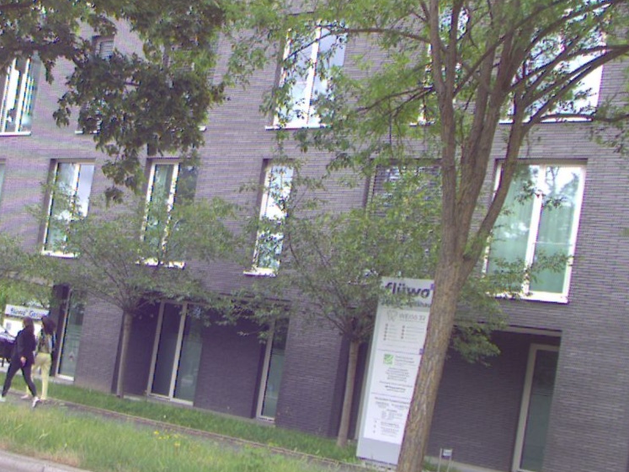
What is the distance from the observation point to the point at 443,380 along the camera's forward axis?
9.10 m

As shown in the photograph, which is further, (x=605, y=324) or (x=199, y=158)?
(x=605, y=324)

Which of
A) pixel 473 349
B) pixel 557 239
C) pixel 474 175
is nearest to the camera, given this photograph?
pixel 474 175

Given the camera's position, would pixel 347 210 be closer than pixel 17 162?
Yes

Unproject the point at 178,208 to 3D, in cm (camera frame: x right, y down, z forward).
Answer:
(-295, -58, 1797)

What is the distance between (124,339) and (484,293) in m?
10.9

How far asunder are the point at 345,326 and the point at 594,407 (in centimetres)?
491

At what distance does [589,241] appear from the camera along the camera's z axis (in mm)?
17290

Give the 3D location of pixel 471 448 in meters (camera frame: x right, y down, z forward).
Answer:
(3.32, 4.47, 18.70)

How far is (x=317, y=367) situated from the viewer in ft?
62.3

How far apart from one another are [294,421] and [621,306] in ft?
22.7

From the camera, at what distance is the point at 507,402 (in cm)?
1861

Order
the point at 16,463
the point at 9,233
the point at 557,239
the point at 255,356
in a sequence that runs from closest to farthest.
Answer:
the point at 16,463 → the point at 557,239 → the point at 255,356 → the point at 9,233

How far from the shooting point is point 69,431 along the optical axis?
34.9 feet

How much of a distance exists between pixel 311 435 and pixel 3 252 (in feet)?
28.1

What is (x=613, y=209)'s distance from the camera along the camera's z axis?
56.6ft

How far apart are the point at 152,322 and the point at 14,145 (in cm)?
690

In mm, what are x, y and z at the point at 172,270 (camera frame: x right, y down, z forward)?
(-3347, 740, 19383)

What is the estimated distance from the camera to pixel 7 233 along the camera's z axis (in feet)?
67.9

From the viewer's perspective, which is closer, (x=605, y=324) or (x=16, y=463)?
(x=16, y=463)

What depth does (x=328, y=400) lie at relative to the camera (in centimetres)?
1872

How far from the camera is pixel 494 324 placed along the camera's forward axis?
614 inches

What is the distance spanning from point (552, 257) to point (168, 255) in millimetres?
8472
